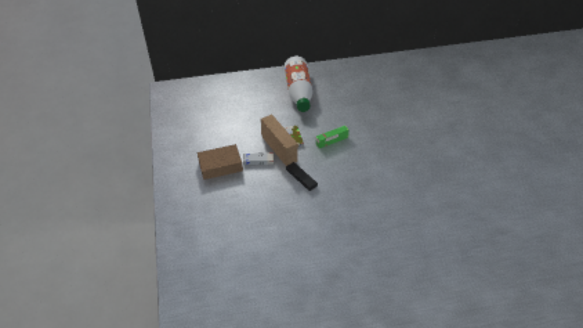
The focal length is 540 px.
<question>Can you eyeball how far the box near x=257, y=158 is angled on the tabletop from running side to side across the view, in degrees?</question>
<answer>2°</answer>
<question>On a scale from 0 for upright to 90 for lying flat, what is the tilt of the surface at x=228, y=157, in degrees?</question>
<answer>89°</answer>
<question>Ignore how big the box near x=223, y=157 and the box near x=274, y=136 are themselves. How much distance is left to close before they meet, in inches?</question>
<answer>2.7 in</answer>
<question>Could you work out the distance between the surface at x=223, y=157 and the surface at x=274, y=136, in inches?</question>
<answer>4.4 in</answer>
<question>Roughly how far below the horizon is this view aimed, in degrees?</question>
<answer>47°</answer>
